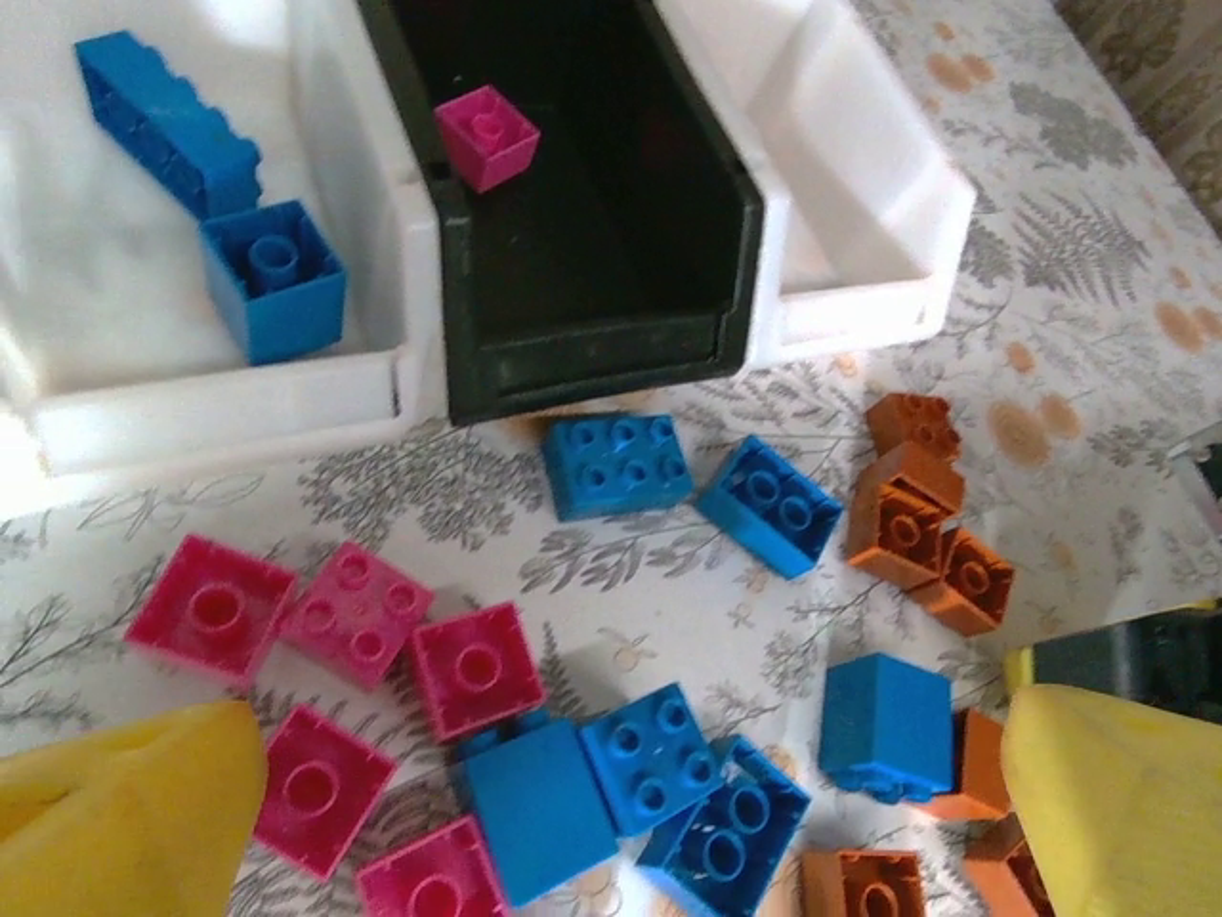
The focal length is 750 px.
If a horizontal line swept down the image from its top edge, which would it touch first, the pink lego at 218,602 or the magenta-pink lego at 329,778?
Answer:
the pink lego
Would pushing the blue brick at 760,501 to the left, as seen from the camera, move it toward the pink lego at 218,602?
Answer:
yes
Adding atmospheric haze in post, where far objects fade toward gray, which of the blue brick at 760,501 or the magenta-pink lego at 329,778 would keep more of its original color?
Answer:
the magenta-pink lego
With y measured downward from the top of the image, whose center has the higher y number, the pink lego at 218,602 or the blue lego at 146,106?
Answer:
the pink lego
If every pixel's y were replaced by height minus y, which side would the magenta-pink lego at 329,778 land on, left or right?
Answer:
left
